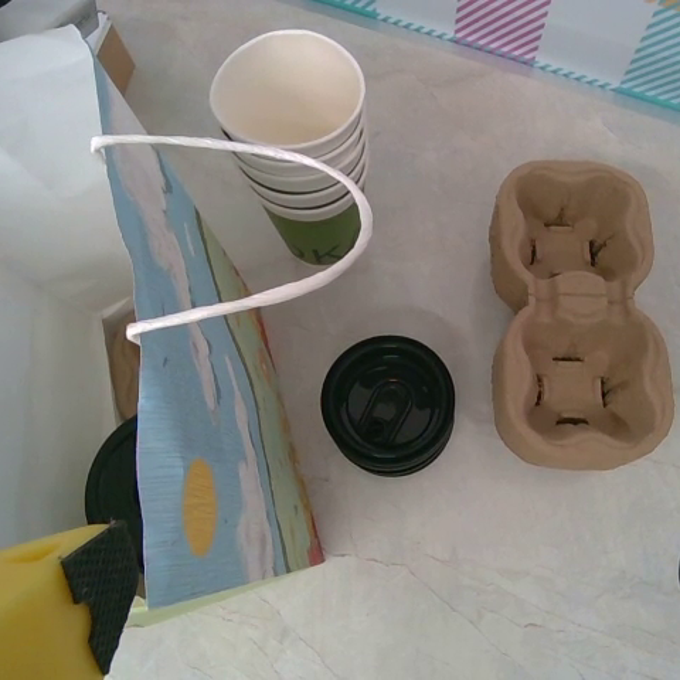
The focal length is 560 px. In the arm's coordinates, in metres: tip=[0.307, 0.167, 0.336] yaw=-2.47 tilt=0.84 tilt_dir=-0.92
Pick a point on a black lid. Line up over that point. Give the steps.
Black lid: pixel (115, 476)
Going straight down, the gripper lands at: (393, 561)
Offset right in the image ≈ -0.148 m
Offset up in the image ≈ 0.041 m
Image right, in the arm's axes = (cos(yaw), sin(yaw)) = (cos(-2.47), sin(-2.47)) = (-0.783, -0.622)
Image up, in the arm's axes = (-sin(yaw), cos(yaw)) = (0.622, -0.783)
Move = offset right × image right + offset up × image up = -0.148 × (-0.783, -0.622) + 0.041 × (0.622, -0.783) = (0.141, 0.060) m
Target = tip + move = (0.307, 0.167) + (0.141, 0.060) = (0.448, 0.227) m
Distance to move = √(0.141² + 0.060²) = 0.153 m
Lined up to begin with (within 0.02 m)? 0.153 ≥ 0.02, so no
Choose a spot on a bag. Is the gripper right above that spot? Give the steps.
Bag: pixel (193, 425)
Going straight down, the gripper lands at: (393, 561)
Offset right in the image ≈ -0.069 m
Offset up in the image ≈ 0.041 m
Image right, in the arm's axes = (cos(yaw), sin(yaw)) = (cos(-2.47), sin(-2.47)) = (-0.783, -0.622)
Image up, in the arm's axes = (-sin(yaw), cos(yaw)) = (0.622, -0.783)
Move = offset right × image right + offset up × image up = -0.069 × (-0.783, -0.622) + 0.041 × (0.622, -0.783) = (0.080, 0.011) m
Target = tip + move = (0.307, 0.167) + (0.080, 0.011) = (0.387, 0.178) m
Distance to move = √(0.080² + 0.011²) = 0.081 m
Lined up (within 0.02 m)? 0.081 ≥ 0.02, so no
